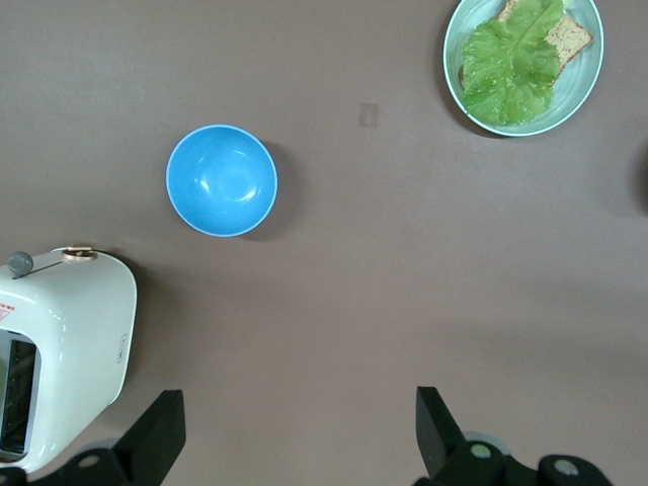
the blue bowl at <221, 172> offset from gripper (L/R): Left: 13.1 centimetres.
